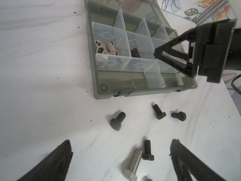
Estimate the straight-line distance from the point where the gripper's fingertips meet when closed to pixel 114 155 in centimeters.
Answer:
11.7

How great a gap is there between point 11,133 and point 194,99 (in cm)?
46.2

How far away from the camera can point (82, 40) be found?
0.775 ft

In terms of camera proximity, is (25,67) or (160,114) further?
(160,114)

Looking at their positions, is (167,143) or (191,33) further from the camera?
(167,143)

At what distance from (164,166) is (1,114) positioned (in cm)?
30.5

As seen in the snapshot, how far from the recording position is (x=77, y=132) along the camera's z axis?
17.9 centimetres

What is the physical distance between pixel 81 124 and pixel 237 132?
590 millimetres

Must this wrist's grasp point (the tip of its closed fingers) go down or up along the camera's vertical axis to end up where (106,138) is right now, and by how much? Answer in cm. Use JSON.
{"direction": "down", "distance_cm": 3.7}

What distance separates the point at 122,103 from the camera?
23.2 cm

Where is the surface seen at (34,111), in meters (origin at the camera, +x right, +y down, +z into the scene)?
(-0.136, 0.031, 0.162)

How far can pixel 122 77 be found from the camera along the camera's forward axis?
25.0 centimetres

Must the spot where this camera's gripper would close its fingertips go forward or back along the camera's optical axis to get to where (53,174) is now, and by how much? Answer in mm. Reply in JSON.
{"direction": "back", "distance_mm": 19}

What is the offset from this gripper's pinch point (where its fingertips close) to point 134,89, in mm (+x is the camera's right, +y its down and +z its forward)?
(27, -51, 101)

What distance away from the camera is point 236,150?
0.370 m

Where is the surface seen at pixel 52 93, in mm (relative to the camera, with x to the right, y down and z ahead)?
(-119, 5, 180)

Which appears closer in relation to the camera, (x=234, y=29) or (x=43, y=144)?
(x=234, y=29)

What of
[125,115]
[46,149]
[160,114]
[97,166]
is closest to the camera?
[46,149]

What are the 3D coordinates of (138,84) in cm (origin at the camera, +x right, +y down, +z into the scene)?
(4.7, -1.4, 26.4)

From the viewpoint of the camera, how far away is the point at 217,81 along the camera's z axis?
0.455 ft

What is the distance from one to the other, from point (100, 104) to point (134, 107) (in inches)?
3.15

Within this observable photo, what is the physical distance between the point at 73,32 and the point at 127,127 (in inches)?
9.21

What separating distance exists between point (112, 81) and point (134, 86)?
0.060 meters

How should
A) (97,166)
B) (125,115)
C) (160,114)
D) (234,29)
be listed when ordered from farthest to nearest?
1. (160,114)
2. (125,115)
3. (97,166)
4. (234,29)

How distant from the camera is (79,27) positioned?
0.242 m

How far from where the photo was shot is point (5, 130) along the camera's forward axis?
0.144 m

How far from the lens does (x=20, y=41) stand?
0.595ft
